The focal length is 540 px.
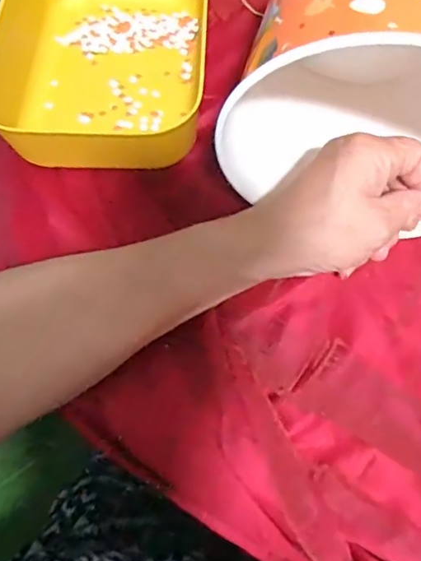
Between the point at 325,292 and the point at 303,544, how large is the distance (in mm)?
136

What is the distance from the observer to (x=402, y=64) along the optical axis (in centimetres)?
34.5

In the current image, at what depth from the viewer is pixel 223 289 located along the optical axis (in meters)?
0.300

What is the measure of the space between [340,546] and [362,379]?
85mm

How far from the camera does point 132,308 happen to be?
11.49 inches

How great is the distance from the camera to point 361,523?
0.297 meters

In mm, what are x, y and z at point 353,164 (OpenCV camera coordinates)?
(77, -63, 279)

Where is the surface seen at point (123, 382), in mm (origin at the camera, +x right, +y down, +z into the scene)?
(-49, 57, 337)

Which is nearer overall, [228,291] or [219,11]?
[228,291]

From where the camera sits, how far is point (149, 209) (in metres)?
0.385

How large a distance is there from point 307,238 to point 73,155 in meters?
0.165

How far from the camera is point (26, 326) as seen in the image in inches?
11.28

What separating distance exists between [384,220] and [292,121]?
0.106m

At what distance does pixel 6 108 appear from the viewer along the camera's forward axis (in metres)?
0.372

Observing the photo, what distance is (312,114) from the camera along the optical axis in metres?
0.353

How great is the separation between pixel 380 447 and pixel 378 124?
0.689ft

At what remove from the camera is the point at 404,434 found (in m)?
0.309

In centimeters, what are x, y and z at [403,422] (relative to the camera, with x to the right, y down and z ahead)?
(11.0, 7.9, 31.1)

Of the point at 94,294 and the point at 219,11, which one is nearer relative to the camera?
the point at 94,294

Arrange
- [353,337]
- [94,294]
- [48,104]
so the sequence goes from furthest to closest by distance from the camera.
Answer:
[48,104], [353,337], [94,294]

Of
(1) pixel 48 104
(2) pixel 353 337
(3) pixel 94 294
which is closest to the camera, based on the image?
(3) pixel 94 294

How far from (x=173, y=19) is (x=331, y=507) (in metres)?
0.371
